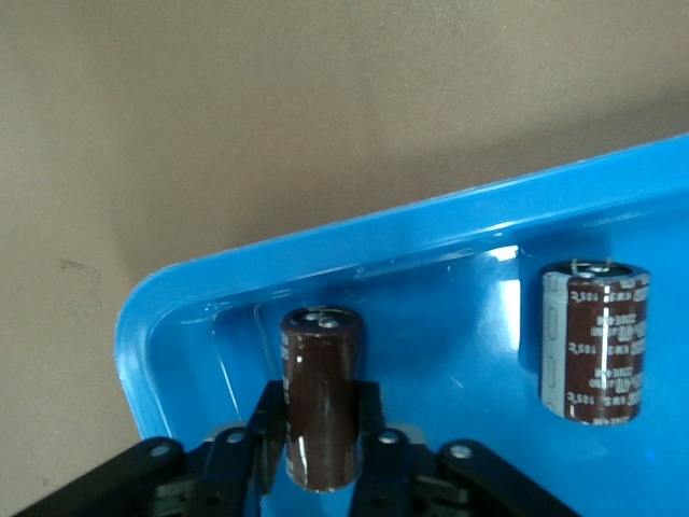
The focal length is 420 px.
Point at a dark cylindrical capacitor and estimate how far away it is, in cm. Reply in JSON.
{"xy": [594, 301], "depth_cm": 12.0}
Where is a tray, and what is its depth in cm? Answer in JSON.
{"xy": [438, 274], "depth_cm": 15.2}
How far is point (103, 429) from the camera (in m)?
0.198
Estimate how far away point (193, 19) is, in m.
0.152
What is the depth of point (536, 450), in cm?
16.2
